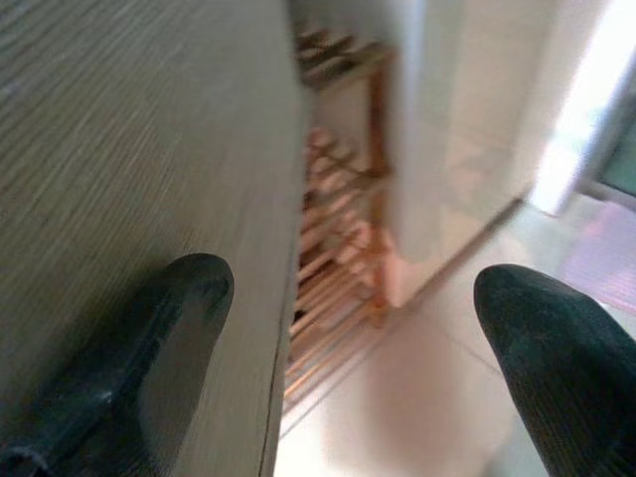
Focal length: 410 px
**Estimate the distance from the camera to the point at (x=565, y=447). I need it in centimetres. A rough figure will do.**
7

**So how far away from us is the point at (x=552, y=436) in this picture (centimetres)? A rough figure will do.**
7

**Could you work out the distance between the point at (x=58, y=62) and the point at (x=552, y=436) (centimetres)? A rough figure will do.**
11

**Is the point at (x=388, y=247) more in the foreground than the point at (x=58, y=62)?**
no

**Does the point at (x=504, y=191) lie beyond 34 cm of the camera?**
yes

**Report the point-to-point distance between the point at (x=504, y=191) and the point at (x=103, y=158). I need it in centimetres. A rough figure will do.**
90

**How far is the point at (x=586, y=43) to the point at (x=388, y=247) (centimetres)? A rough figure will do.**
53

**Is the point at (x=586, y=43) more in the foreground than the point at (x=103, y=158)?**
no

